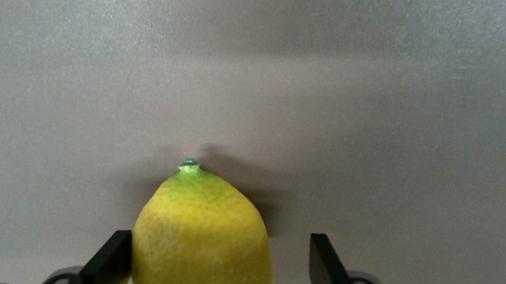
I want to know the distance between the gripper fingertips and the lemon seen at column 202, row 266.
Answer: 4.8 cm.
